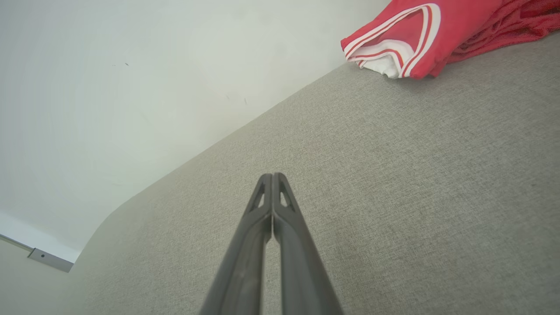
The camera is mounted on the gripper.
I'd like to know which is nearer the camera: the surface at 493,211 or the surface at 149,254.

surface at 493,211

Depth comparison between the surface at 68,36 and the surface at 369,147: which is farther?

surface at 68,36

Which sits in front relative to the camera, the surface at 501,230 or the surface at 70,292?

surface at 501,230

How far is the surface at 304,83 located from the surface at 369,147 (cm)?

42.5

